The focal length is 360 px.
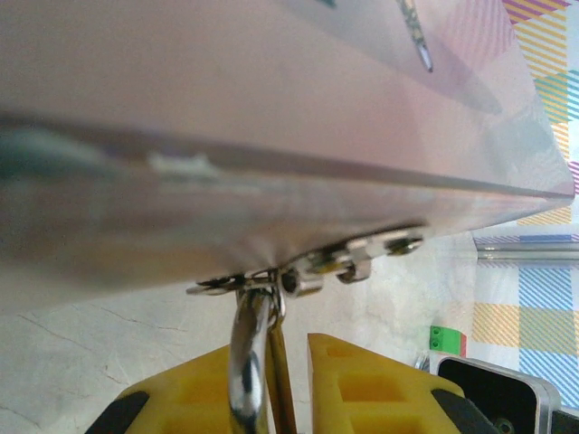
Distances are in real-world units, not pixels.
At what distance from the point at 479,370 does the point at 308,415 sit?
0.440 feet

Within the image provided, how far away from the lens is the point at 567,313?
2.246 feet

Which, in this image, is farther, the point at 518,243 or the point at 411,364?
the point at 518,243

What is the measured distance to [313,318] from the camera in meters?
0.257

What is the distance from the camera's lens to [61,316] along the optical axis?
0.128 metres

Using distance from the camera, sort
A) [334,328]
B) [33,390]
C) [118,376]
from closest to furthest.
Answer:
1. [33,390]
2. [118,376]
3. [334,328]

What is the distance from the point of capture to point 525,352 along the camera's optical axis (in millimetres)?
684

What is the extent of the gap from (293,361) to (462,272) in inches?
20.80

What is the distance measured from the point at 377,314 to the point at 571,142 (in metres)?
0.449

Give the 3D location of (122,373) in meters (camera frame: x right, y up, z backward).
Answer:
(-0.066, -0.064, -0.145)

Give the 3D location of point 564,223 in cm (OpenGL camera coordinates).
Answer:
(55.0, -1.1, -68.8)

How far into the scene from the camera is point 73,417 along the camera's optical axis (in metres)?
0.129

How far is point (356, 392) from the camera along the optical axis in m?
0.071

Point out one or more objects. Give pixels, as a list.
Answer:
- hasp (353, 262)

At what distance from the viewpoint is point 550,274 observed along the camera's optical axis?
0.737 metres

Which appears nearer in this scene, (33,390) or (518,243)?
(33,390)

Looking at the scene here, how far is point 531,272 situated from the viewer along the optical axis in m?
0.759

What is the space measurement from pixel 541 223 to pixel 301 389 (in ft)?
2.284
